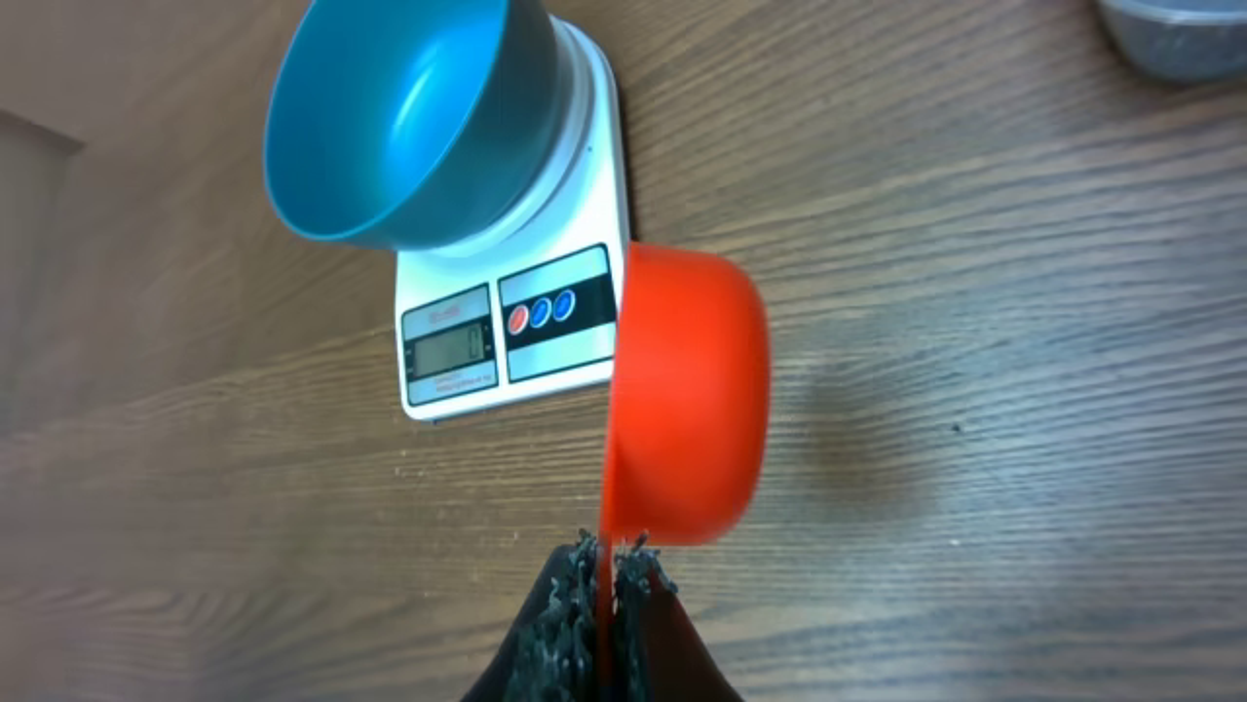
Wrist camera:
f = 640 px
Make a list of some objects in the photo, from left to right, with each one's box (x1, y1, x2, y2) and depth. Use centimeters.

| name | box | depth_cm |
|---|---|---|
| blue plastic bowl | [265, 0, 559, 250] | 36.5 |
| white digital kitchen scale | [396, 18, 629, 421] | 31.8 |

